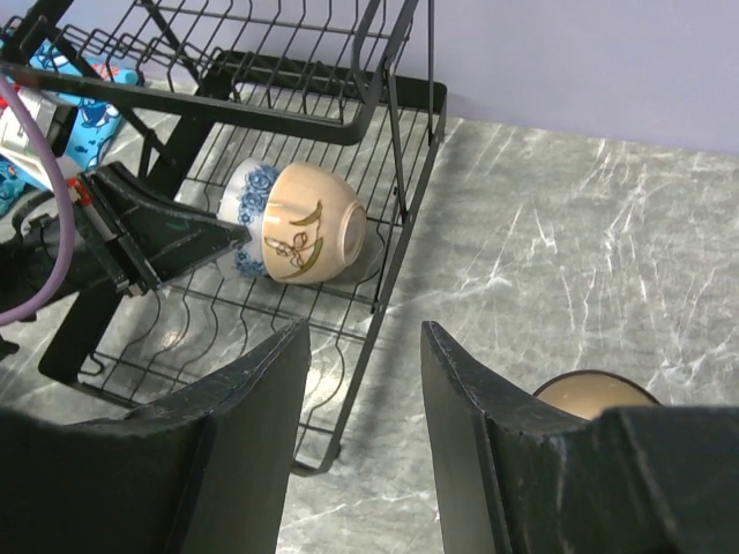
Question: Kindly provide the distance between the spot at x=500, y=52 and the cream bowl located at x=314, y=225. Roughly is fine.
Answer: around 26cm

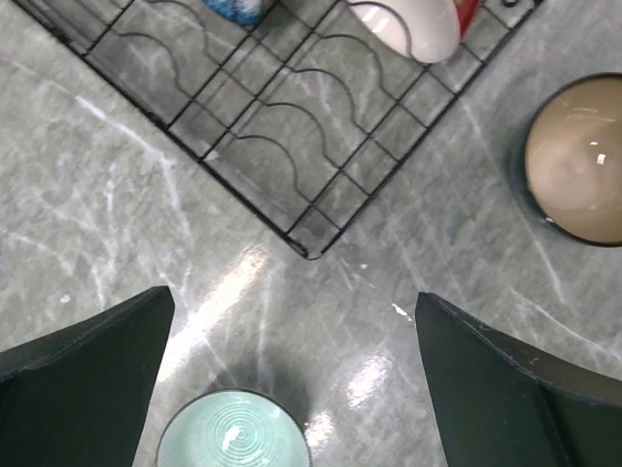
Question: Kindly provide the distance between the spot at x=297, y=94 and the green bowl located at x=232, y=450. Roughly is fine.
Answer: around 30cm

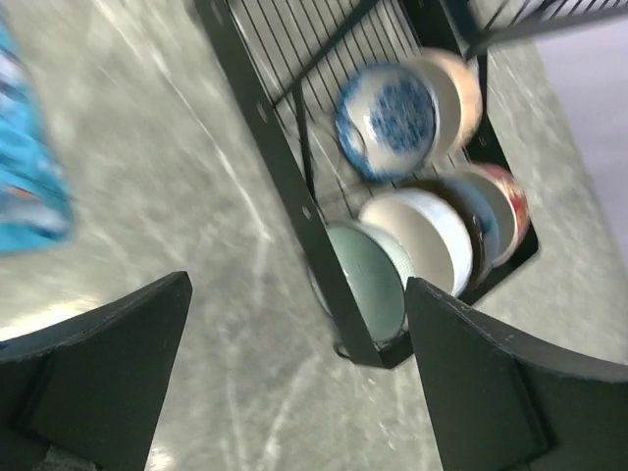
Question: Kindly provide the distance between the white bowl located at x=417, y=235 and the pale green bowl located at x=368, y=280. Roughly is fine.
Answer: around 6cm

